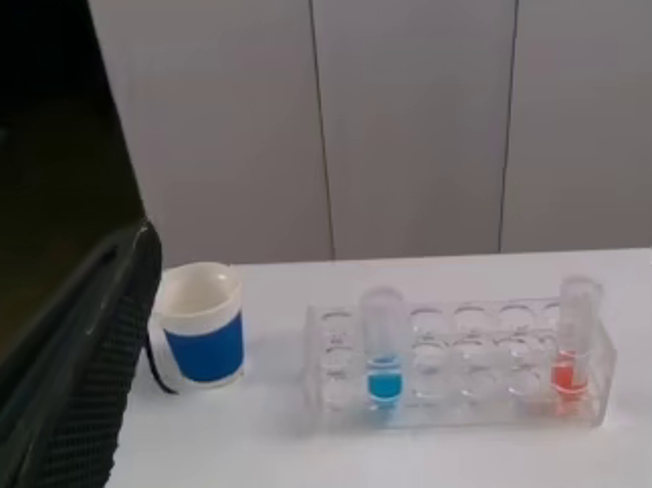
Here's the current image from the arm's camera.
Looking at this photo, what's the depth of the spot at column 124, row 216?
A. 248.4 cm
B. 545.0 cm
A. 248.4 cm
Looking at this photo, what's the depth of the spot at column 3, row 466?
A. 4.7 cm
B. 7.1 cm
B. 7.1 cm
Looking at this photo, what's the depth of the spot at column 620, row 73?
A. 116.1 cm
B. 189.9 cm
A. 116.1 cm
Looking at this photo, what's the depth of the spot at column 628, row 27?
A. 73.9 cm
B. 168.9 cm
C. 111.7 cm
C. 111.7 cm
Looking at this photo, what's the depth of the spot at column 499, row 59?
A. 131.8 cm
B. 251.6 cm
A. 131.8 cm
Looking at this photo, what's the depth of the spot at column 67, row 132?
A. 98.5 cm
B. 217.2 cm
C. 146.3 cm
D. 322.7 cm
D. 322.7 cm
